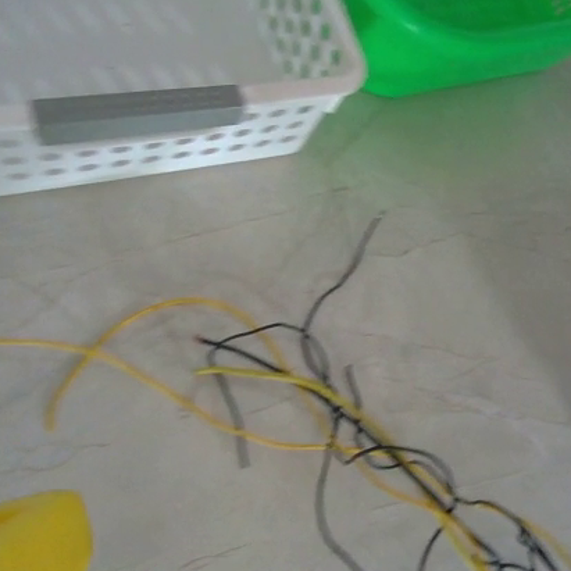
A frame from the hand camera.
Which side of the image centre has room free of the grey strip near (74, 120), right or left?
Right.

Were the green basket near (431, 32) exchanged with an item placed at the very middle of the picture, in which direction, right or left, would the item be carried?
Right.

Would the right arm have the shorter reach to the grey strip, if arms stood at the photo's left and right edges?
No.

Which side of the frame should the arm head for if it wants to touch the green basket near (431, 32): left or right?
Right.

